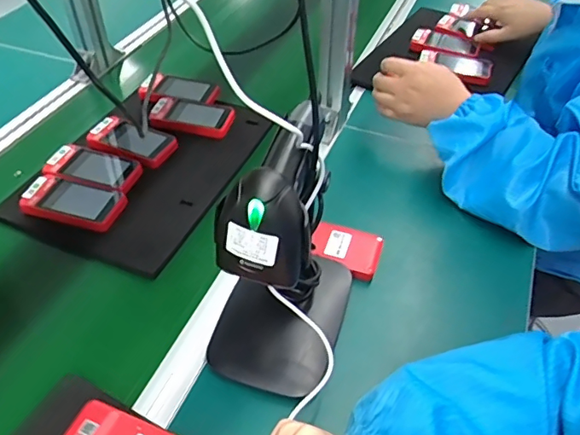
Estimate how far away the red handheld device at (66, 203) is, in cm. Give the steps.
Endpoints: (24, 190), (120, 214)
Real size: about 12.6 cm
Size in pixels = sqrt((120 - 24)^2 + (214 - 190)^2) = 99 px
Focal length: about 510 px
Depth = focal length * real size / size in pixels = 510 * 12.6 / 99 = 64.9 cm
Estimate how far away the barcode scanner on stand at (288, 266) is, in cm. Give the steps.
Endpoints: (288, 132), (274, 393)
Real size: about 23.9 cm
Size in pixels = sqrt((288 - 274)^2 + (393 - 132)^2) = 261 px
Depth = focal length * real size / size in pixels = 510 * 23.9 / 261 = 46.7 cm
